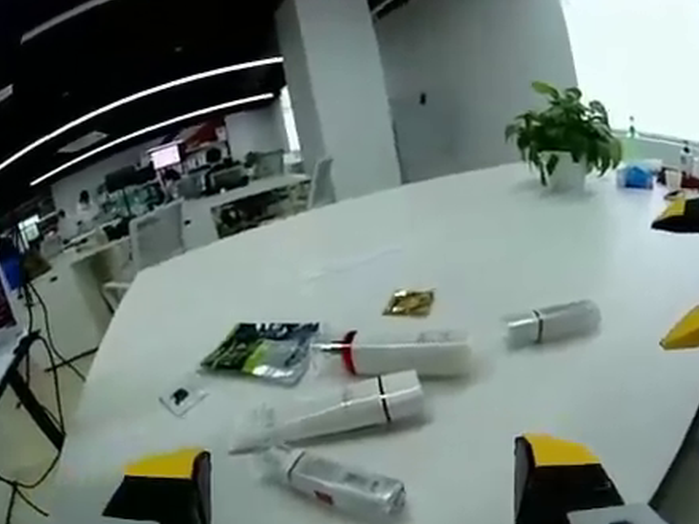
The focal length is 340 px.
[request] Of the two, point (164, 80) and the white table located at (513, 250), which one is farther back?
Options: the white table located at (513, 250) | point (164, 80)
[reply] point (164, 80)
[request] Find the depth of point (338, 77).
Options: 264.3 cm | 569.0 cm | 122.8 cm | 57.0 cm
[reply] 264.3 cm
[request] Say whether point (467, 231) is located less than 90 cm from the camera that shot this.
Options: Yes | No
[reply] Yes
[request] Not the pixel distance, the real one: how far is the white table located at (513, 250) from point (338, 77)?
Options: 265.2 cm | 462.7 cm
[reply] 265.2 cm
